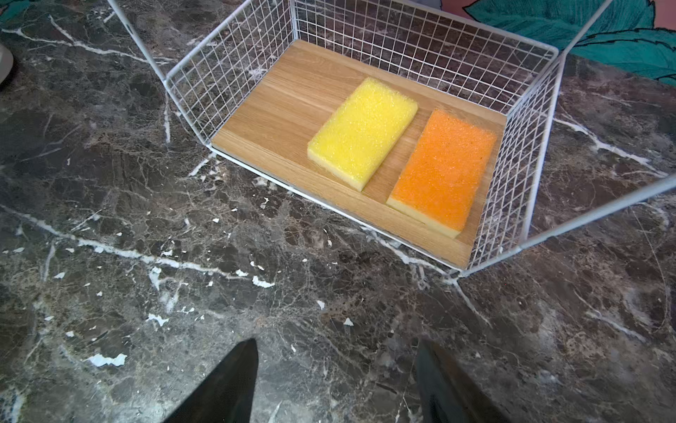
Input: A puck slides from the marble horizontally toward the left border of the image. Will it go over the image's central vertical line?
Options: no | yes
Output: no
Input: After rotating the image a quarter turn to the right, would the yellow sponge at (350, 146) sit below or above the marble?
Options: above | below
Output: below
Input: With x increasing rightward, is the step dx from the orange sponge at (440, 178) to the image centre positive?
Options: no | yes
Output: no
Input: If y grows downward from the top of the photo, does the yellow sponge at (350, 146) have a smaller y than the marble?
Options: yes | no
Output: yes
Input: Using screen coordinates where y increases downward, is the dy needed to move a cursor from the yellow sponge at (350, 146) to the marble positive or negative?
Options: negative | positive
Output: positive
